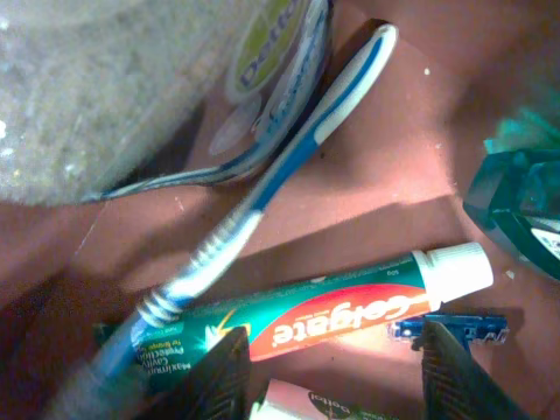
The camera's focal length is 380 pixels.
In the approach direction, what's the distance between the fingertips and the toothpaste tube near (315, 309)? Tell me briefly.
Looks like 3.4 centimeters.
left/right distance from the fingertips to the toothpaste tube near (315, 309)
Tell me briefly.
Approximately 0.2 centimeters to the left.
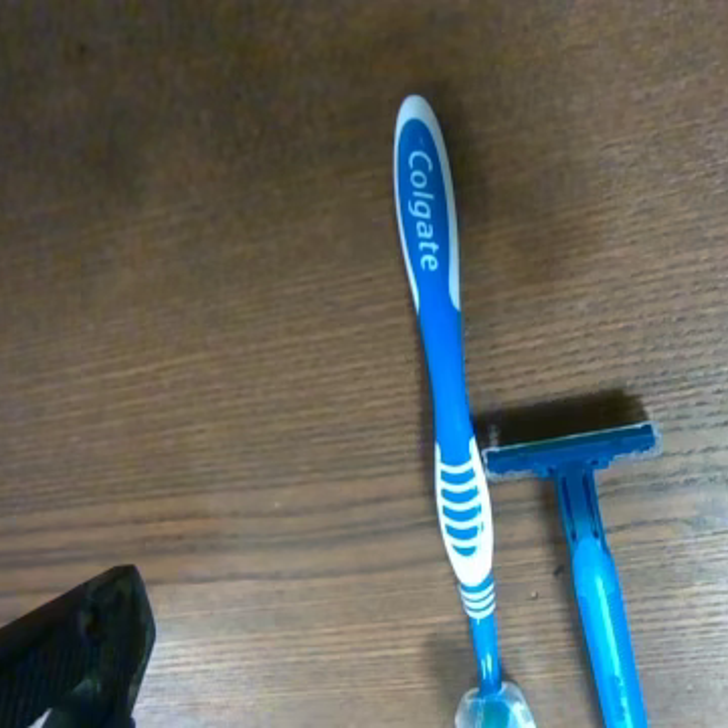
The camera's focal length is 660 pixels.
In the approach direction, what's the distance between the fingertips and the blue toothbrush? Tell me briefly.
Looks like 7.1 centimeters.
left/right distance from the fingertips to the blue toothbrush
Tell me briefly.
Approximately 0.8 centimeters to the left.
